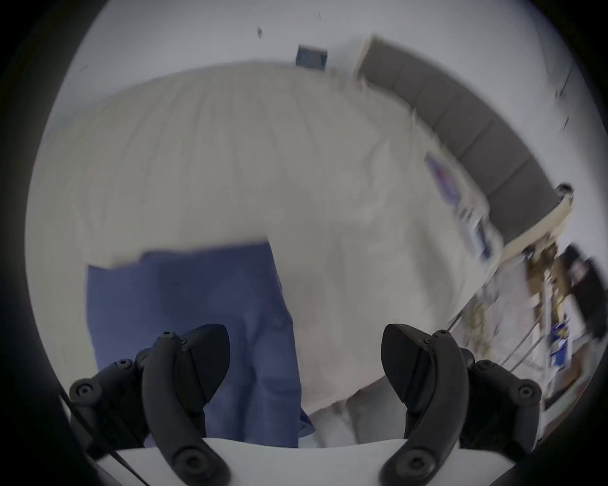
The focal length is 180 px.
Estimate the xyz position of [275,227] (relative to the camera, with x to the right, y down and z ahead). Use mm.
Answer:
(-36, -19, 228)

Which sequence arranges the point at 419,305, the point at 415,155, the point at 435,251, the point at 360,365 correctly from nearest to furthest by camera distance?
the point at 360,365
the point at 419,305
the point at 435,251
the point at 415,155

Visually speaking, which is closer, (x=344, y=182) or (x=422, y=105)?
(x=344, y=182)

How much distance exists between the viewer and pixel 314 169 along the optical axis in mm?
288

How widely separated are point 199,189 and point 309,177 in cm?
16.3

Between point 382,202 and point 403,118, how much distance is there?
20.36 inches

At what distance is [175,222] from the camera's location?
190mm

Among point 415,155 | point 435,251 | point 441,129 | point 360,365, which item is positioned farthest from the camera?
point 441,129

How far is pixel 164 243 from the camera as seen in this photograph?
0.580 ft

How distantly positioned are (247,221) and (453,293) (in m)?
0.39

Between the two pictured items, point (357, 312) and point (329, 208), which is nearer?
point (357, 312)

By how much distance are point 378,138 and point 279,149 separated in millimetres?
279

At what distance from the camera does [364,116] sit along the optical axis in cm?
43.4

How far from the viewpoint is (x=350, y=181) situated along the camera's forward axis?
0.30 m

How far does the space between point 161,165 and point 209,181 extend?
0.310 feet

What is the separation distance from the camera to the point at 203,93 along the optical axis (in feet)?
1.04

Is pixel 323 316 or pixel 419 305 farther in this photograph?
pixel 419 305

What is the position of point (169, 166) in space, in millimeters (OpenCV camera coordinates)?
(-203, -115, 214)

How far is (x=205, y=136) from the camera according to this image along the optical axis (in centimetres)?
25.5

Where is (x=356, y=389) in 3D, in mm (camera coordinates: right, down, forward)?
(64, 180, 174)

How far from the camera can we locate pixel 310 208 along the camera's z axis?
10.03 inches

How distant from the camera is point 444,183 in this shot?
41.7cm

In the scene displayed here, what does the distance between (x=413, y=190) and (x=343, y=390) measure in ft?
1.30
